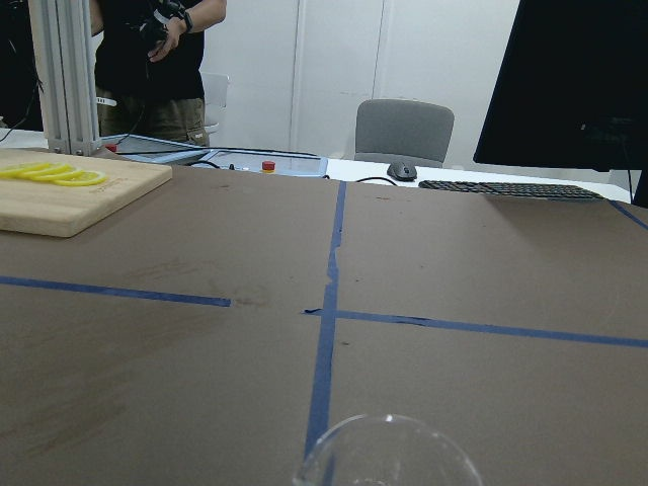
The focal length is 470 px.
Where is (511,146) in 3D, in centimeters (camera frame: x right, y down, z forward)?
(29.8, -15.2, 74.7)

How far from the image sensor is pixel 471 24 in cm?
235.1

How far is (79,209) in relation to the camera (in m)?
0.441

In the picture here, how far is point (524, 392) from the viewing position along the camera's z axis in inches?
10.66

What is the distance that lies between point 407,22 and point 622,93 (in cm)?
182.6

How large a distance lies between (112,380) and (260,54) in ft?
7.993

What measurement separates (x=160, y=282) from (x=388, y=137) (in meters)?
1.919

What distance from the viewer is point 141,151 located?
3.639 feet

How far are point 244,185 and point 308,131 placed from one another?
6.606 feet

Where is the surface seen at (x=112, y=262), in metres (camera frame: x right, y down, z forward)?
(-0.173, 0.017, 0.382)

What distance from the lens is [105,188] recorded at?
510 millimetres

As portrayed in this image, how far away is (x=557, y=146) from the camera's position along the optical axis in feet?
2.518

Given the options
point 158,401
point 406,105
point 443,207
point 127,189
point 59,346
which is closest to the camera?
point 158,401

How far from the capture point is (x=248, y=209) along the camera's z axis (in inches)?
21.34

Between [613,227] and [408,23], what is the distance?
206.3 cm

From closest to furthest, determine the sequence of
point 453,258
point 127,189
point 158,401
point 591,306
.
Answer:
point 158,401
point 591,306
point 453,258
point 127,189

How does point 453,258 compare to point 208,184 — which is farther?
point 208,184

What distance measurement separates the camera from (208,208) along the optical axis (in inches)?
20.98

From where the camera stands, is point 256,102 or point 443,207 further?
point 256,102

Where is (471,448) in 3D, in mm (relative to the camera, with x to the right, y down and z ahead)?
(71, 100, 227)

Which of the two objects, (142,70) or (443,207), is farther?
(142,70)

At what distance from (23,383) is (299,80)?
2.420 meters

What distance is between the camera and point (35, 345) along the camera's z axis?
27.2cm
